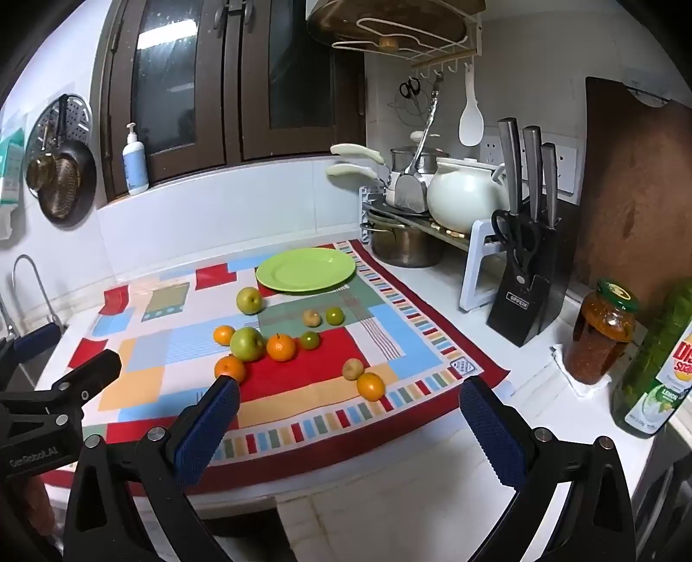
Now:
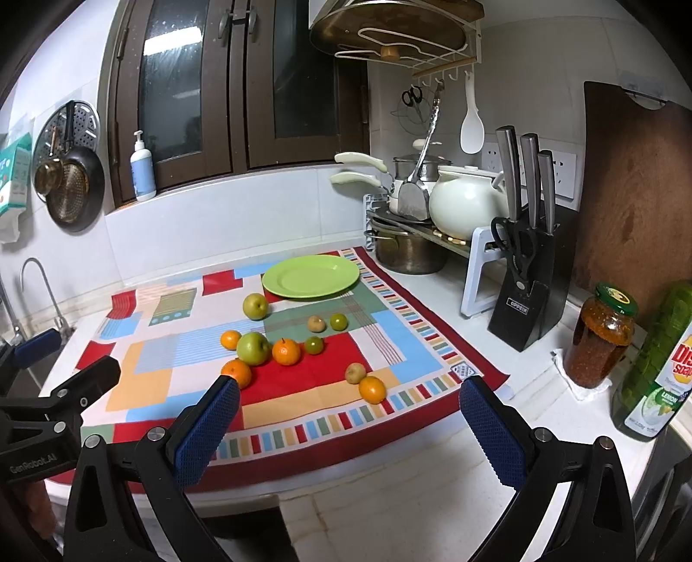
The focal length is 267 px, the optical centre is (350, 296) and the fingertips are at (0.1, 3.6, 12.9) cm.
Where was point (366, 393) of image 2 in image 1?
[364, 389]
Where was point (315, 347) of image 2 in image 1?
[310, 342]
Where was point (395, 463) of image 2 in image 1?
[395, 463]
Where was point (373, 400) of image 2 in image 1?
[372, 397]
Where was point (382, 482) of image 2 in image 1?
[381, 482]
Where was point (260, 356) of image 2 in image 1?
[254, 352]
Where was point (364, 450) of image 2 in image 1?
[363, 449]
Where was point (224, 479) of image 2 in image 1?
[220, 480]
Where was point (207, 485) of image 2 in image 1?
[205, 486]
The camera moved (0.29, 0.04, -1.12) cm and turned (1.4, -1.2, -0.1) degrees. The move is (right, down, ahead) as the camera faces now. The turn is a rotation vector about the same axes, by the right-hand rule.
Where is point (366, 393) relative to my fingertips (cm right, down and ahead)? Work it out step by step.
Same point in image 1: (364, 389)
Lens distortion: small
Corrected for the turn = (364, 389) rotated by (-1.4, 1.2, 0.1) degrees = (370, 397)
Shift in x = 370 - 366 = 4 px, too small to triangulate
Estimated depth: about 30.2 cm
Right of the camera: about 1.9 cm
Down from the camera: about 11.5 cm
From the fingertips = (right, down, depth) - fingertips = (1.9, 11.5, 30.2) - (0.1, 3.6, 12.9) = (1.8, 7.9, 17.3) cm
Would the fingertips close on that exact spot? no
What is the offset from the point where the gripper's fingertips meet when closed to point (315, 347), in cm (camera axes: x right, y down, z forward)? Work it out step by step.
Same point in image 1: (310, 342)
Lens distortion: small
Corrected for the turn = (310, 342) rotated by (-1.4, 1.2, 0.1) degrees = (315, 349)
Shift in y = 349 - 347 = 2 px, too small to triangulate
Estimated depth: about 37.8 cm
Right of the camera: about -5.1 cm
Down from the camera: about 7.3 cm
From the fingertips = (right, down, depth) - fingertips = (-5.1, 7.3, 37.8) - (0.1, 3.6, 12.9) = (-5.2, 3.7, 24.9) cm
Would the fingertips close on that exact spot? no
